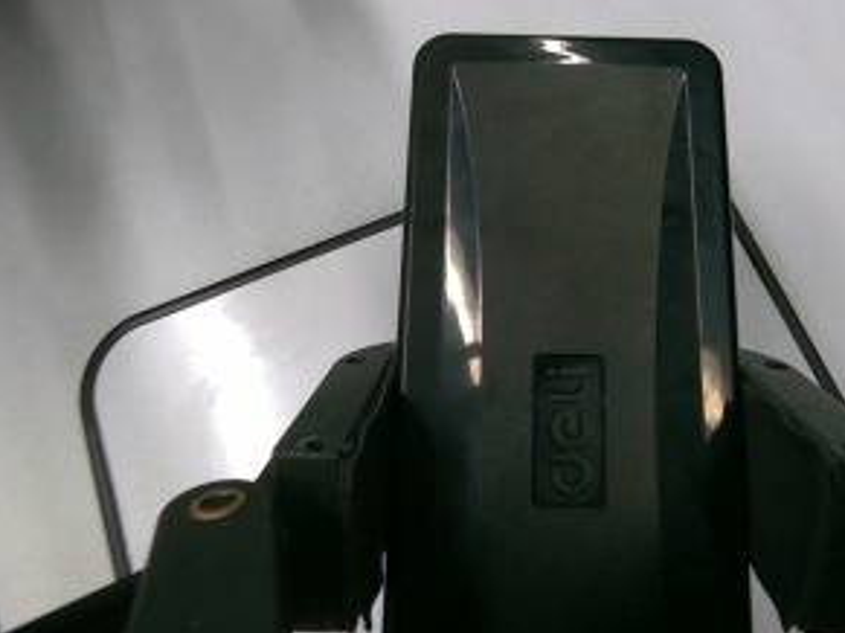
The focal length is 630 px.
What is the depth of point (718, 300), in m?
0.080
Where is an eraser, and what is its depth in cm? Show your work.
Location: (561, 355)
Edge pixels: (402, 361), (733, 361)
Size in the image = 733 - 402 = 331 px
True size ≈ 4.2 cm
Depth = focal length * true size / size in the image = 630 * 4.2 / 331 = 8.0 cm
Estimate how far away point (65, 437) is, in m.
0.151
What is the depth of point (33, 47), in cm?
18.4
